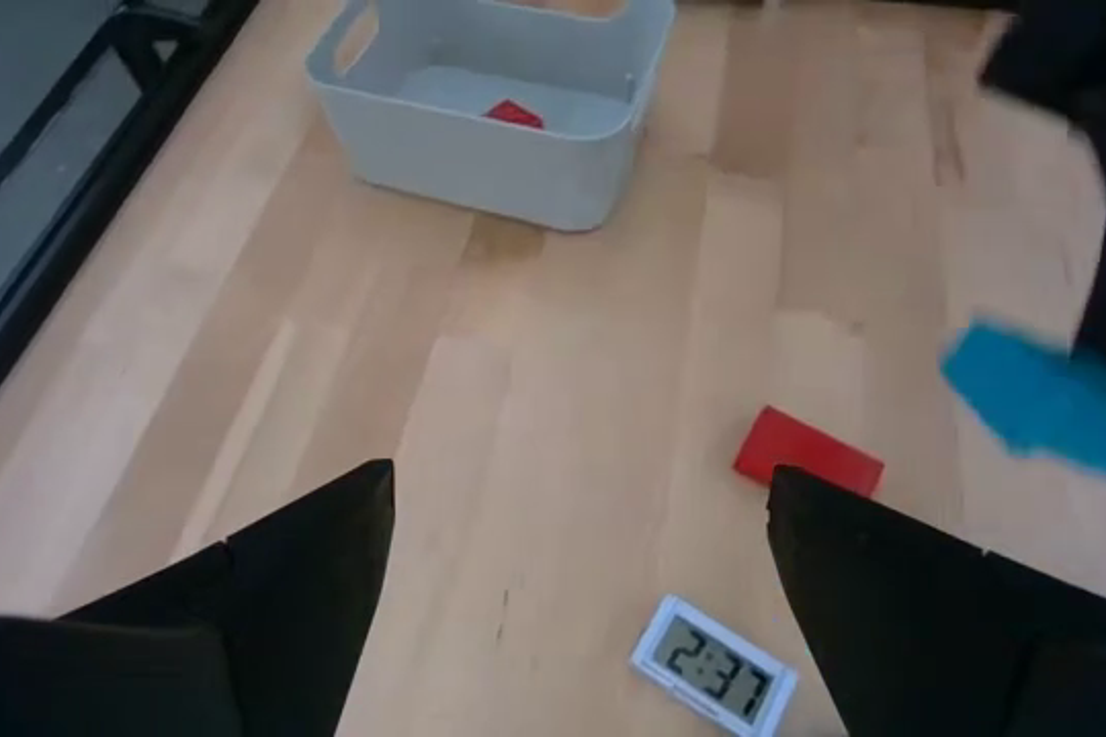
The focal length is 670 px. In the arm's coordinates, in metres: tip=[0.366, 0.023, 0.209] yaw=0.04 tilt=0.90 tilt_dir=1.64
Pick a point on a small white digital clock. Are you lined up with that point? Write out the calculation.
Small white digital clock: pixel (711, 668)
Spot straight below the gripper: (559, 675)
Offset right in the image ≈ 0.066 m
Offset up in the image ≈ 0.001 m
Image right, in the arm's axes = (cos(yaw), sin(yaw)) = (cos(0.04), sin(0.04)) = (0.999, 0.040)
Image up, in the arm's axes = (-sin(yaw), cos(yaw)) = (-0.040, 0.999)
Move = offset right × image right + offset up × image up = 0.066 × (0.999, 0.040) + 0.001 × (-0.040, 0.999) = (0.066, 0.004) m
Goal = tip + move = (0.366, 0.023) + (0.066, 0.004) = (0.432, 0.027) m
Distance to move = √(0.066² + 0.004²) = 0.066 m
Lined up (within 0.02 m)? 0.066 ≥ 0.02, so no
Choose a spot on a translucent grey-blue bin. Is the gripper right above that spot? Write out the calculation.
Translucent grey-blue bin: pixel (461, 54)
Spot straight below the gripper: (559, 675)
Offset right in the image ≈ -0.057 m
Offset up in the image ≈ 0.409 m
Image right, in the arm's axes = (cos(yaw), sin(yaw)) = (cos(0.04), sin(0.04)) = (0.999, 0.040)
Image up, in the arm's axes = (-sin(yaw), cos(yaw)) = (-0.040, 0.999)
Move = offset right × image right + offset up × image up = -0.057 × (0.999, 0.040) + 0.409 × (-0.040, 0.999) = (-0.073, 0.406) m
Goal = tip + move = (0.366, 0.023) + (-0.073, 0.406) = (0.293, 0.429) m
Distance to move = √((-0.073)² + 0.406²) = 0.413 m
Lined up (within 0.02 m)? 0.413 ≥ 0.02, so no
